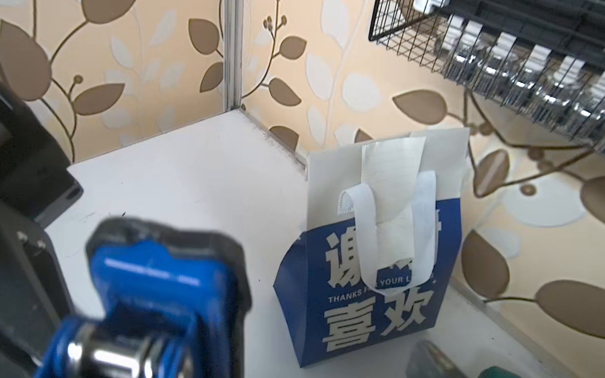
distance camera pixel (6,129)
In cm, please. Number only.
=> 11.5
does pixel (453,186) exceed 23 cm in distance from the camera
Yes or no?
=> Yes
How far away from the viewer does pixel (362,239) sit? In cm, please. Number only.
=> 38.1
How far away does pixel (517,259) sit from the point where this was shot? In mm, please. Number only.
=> 532
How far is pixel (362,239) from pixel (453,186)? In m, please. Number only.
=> 0.121
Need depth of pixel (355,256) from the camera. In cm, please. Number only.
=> 40.4
